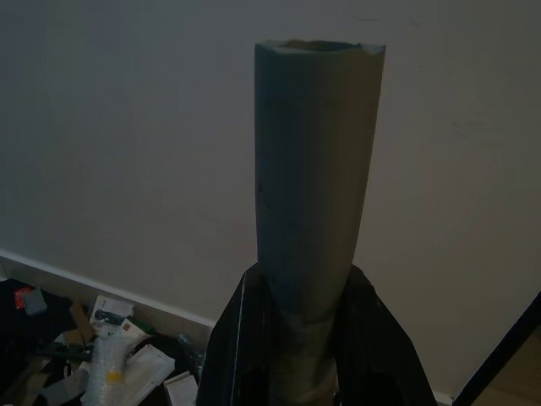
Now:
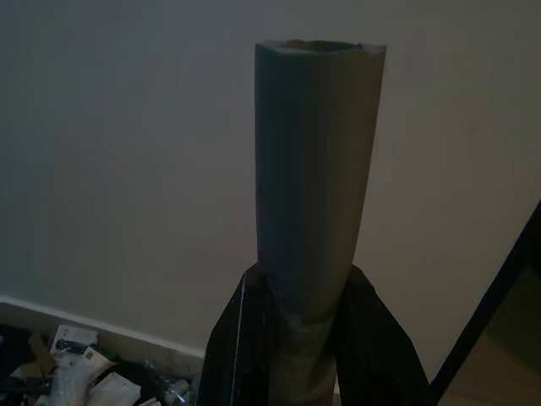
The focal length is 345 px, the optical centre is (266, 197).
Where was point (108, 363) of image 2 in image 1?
[144, 335]
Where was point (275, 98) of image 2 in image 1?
on the gripper
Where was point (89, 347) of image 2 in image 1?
[126, 319]
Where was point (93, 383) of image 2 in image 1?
[130, 354]
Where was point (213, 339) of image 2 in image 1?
on the gripper
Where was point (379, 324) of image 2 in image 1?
on the gripper
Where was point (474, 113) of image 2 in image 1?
out of view
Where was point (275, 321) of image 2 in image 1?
on the gripper
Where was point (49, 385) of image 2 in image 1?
[90, 352]
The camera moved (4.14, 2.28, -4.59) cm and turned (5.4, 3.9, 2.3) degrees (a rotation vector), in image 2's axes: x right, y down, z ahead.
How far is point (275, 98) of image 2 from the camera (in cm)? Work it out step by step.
Same point in image 1: it moves with the camera, so can't triangulate
Estimated depth ≈ 6.2 cm
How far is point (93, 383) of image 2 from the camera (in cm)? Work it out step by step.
Same point in image 1: (130, 354)
Lens distortion: small
Corrected for the turn = (130, 354) rotated by (-5.4, -3.9, -2.3) degrees = (102, 407)
Disparity in y = 407 − 383 = 24 px
Pixels from centre = 407 − 197 = 210 px
Depth = (focal length × move down − pixels from centre × move ahead) ÷ disparity = (345 × 2.28 − 210 × (-4.59)) ÷ 24 = (786.6 − (-963.9)) ÷ 24 = 1750.5 ÷ 24 = 72.9 cm
